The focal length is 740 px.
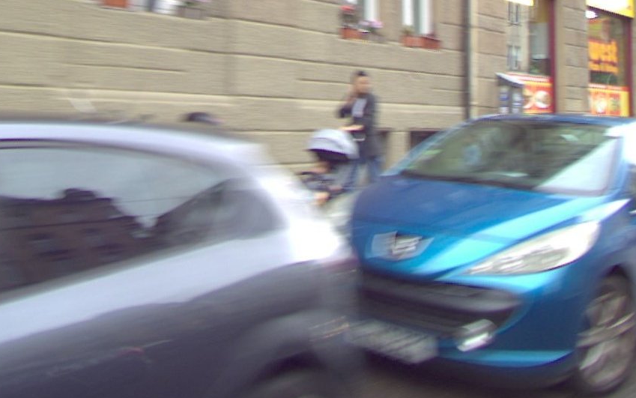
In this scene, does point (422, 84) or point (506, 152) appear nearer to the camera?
point (506, 152)

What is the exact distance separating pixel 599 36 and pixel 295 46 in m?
9.74

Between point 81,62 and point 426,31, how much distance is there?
6132 mm

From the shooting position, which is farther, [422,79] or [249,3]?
[422,79]

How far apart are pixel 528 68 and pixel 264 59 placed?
716cm

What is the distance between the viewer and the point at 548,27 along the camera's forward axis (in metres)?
15.0

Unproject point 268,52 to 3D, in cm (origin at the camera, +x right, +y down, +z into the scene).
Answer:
(-58, -165, 870)

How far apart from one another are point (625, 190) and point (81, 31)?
15.7 feet

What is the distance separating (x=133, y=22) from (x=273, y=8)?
200cm

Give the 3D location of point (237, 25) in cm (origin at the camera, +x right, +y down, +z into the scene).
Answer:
(-90, -189, 827)

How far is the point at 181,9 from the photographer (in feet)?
25.3

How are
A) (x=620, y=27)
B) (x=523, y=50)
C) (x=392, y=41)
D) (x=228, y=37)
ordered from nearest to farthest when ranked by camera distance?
1. (x=228, y=37)
2. (x=392, y=41)
3. (x=523, y=50)
4. (x=620, y=27)

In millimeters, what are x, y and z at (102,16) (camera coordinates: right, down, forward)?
(-2105, -1707, 6946)

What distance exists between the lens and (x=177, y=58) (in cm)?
769

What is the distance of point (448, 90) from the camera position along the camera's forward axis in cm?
1179

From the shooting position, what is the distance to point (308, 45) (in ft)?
30.4

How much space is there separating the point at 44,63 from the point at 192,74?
1.86 m

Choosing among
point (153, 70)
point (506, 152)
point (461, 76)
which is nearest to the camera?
point (506, 152)

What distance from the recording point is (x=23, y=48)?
626 cm

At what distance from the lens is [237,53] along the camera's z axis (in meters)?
8.31

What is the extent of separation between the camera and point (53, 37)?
6.49 metres

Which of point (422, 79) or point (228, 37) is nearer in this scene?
point (228, 37)

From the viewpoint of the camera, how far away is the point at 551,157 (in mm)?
6534
